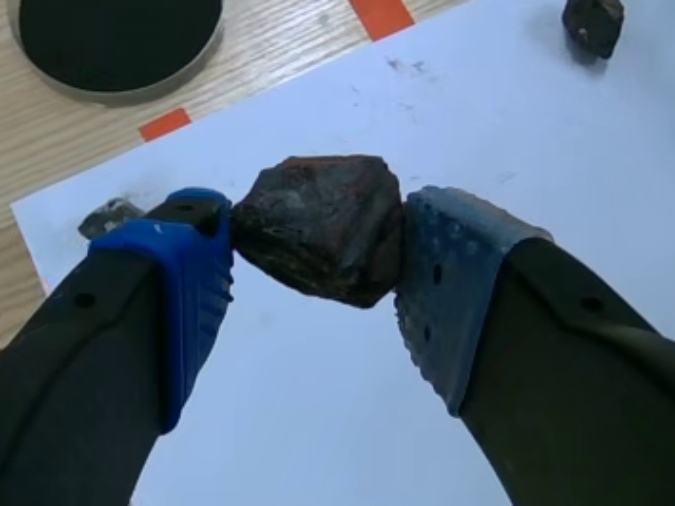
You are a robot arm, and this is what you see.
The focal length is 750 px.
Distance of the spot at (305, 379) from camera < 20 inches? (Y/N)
Y
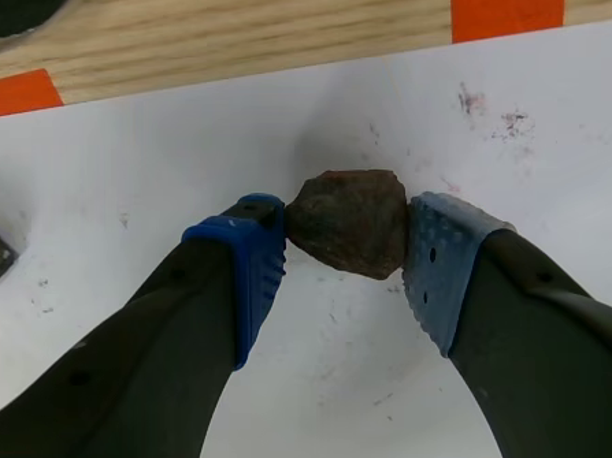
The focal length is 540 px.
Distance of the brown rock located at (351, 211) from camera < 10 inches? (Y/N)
Y
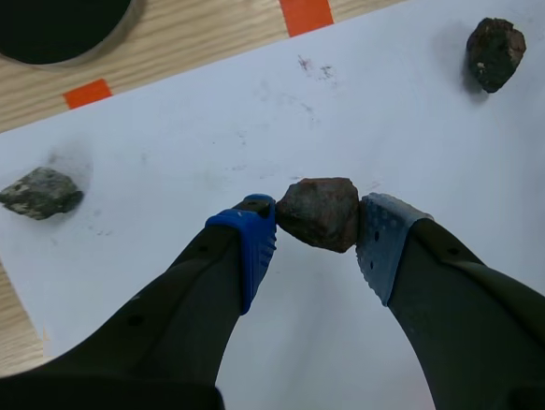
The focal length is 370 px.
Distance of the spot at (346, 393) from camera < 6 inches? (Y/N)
N
